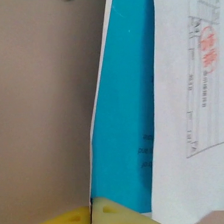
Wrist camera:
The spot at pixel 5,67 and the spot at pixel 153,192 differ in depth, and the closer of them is the spot at pixel 5,67.
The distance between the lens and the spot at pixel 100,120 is 0.111 m.
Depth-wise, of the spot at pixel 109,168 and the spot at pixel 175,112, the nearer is the spot at pixel 109,168.
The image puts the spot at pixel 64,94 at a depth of 0.104 m.
